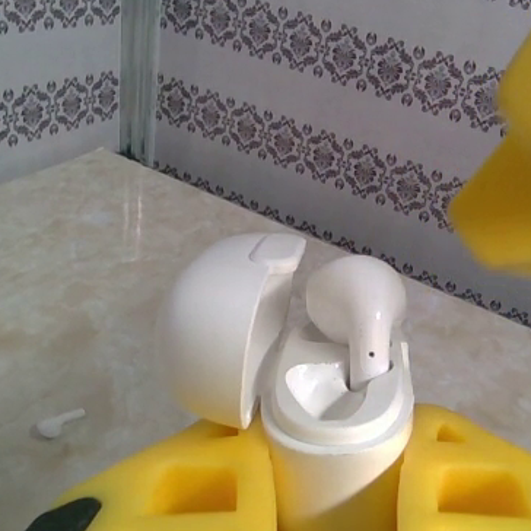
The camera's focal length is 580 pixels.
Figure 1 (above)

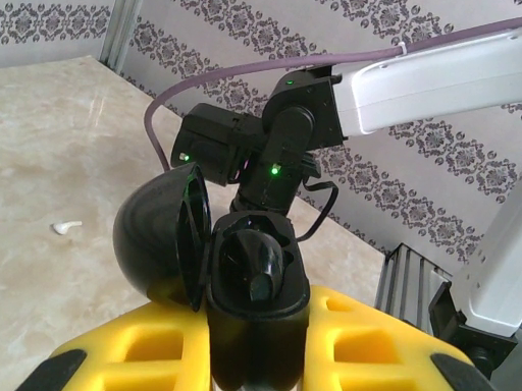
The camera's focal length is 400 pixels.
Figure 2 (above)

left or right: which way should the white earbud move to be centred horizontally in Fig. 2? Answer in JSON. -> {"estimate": "right"}
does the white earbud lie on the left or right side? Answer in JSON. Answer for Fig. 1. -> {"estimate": "right"}
